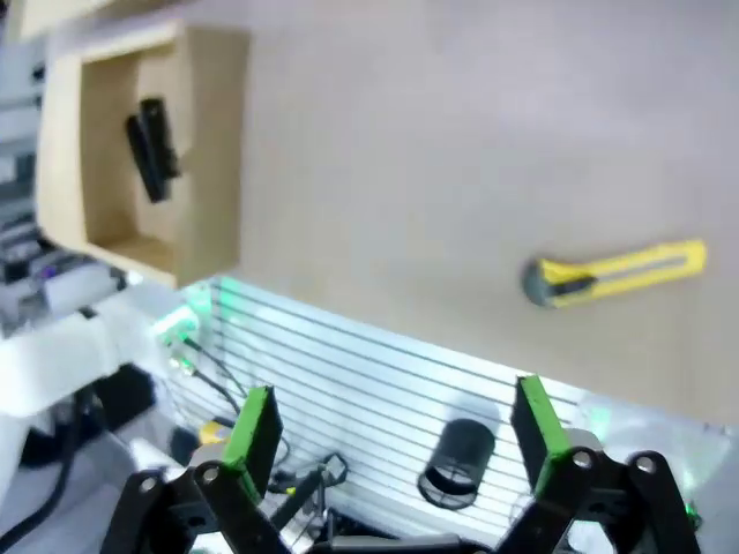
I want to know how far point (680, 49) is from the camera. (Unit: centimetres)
Approximately 20 centimetres.

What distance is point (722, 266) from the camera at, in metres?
Approximately 0.23 metres.

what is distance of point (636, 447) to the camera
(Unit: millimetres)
Approximately 413 millimetres.

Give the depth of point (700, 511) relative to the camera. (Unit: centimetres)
Approximately 39 centimetres.

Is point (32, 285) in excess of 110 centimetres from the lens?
Yes.

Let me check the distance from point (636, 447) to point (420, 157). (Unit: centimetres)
Approximately 42 centimetres.

